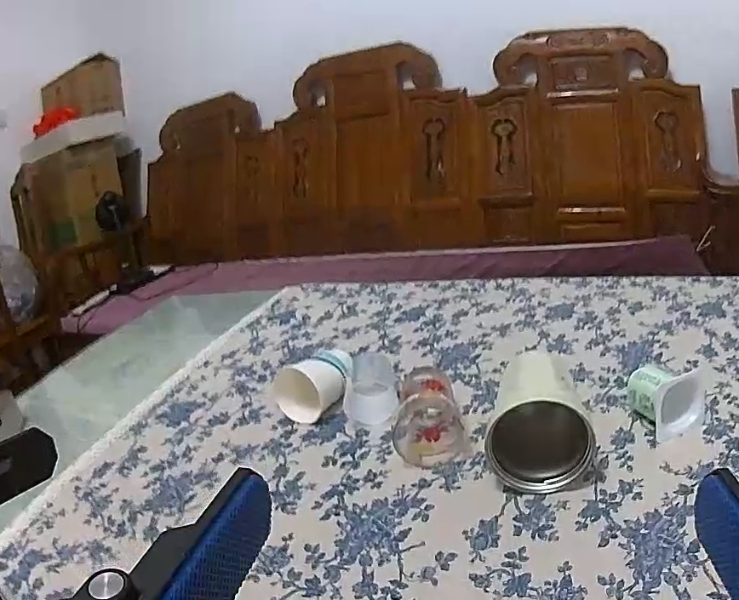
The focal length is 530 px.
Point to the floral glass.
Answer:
[429,419]

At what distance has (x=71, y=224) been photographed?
1860 mm

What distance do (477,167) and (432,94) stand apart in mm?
282

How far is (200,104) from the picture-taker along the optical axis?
1939mm

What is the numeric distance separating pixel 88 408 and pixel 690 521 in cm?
81.8

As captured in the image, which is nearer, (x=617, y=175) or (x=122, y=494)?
(x=122, y=494)

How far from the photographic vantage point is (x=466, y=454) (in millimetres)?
476

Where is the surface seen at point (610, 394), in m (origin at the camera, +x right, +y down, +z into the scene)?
(0.256, 0.101, 0.514)

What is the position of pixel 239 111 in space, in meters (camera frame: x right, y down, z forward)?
(-0.517, -0.707, 1.874)

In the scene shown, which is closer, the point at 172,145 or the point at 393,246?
the point at 393,246

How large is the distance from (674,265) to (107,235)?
1.993 m

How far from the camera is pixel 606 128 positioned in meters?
1.341

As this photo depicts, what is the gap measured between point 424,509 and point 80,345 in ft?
5.204

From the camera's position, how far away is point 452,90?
59.92 inches

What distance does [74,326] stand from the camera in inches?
63.41

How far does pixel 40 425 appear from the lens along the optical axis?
2.338 ft

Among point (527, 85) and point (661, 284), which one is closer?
point (661, 284)

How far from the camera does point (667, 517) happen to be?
13.13 inches
